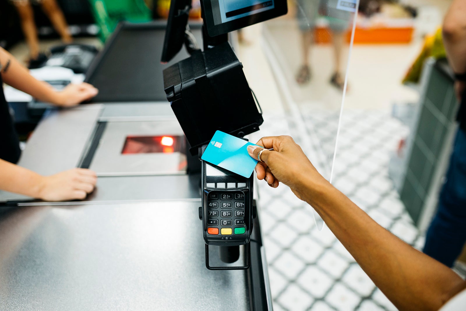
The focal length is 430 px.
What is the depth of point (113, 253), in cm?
78.6
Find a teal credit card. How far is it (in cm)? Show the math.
Pixel: (229, 154)
Endpoints: (209, 142), (254, 167)
Size in pixels = sqrt((254 - 209)^2 + (167 - 142)^2) = 51 px
Real size: about 8.3 cm
Distance from the camera = focal length * real size / size in pixels = 430 * 8.3 / 51 = 70.0 cm
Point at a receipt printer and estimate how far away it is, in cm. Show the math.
Pixel: (211, 96)
Endpoints: (190, 56), (233, 135)
Size in pixels = sqrt((233 - 190)^2 + (135 - 56)^2) = 90 px
Real size: about 15.3 cm
Distance from the camera = focal length * real size / size in pixels = 430 * 15.3 / 90 = 73.1 cm
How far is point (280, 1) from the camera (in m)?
0.804
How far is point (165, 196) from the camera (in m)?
0.891
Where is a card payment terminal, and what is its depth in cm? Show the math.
Pixel: (225, 210)
Endpoints: (205, 146), (233, 269)
Size in pixels = sqrt((233 - 205)^2 + (269 - 146)^2) = 126 px
Real size: about 20.0 cm
Distance from the camera = focal length * real size / size in pixels = 430 * 20.0 / 126 = 68.3 cm
